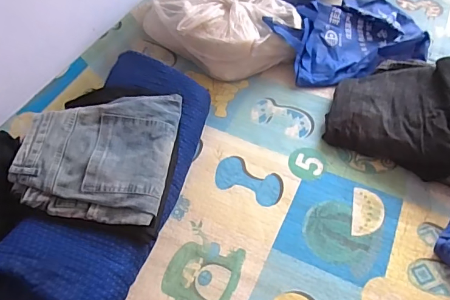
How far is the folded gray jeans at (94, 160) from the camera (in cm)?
72.3
